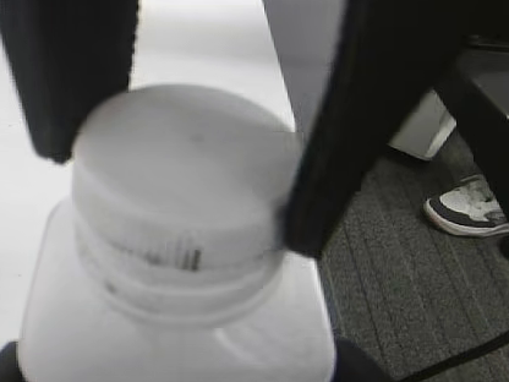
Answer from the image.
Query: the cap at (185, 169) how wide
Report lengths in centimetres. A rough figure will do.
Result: 3 cm
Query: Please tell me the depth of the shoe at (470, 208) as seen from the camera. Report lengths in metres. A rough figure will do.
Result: 1.22 m
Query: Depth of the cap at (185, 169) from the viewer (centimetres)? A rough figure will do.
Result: 9 cm
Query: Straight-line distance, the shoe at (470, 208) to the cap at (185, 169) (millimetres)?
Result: 1275 mm
